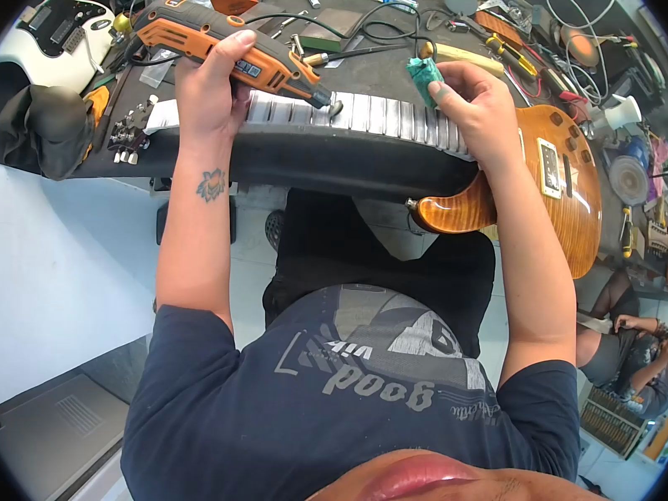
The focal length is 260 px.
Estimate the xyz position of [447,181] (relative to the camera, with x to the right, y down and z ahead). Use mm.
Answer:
(162, -98, 332)

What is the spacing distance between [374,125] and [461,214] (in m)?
0.148

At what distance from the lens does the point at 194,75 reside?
164 millimetres

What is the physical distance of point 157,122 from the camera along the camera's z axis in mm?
252

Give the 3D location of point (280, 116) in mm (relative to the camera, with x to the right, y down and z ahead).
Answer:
(-61, -153, 259)

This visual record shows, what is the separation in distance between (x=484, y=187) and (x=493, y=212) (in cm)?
3.5

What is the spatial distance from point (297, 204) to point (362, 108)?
0.344 metres

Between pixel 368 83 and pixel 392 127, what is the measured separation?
0.130m

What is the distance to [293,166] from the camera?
13.17 inches

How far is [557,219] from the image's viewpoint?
0.281 metres

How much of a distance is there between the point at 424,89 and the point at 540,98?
378 millimetres

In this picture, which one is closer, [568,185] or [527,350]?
[527,350]

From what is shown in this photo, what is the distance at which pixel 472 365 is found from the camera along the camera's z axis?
0.259m

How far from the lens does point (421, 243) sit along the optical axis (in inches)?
42.78

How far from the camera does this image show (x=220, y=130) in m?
0.215

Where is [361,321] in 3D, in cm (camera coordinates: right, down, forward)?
(3.6, 9.5, 33.0)

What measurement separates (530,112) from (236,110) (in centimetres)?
44.1

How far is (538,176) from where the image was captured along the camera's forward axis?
10.96 inches

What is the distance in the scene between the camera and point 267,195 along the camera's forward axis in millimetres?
1050
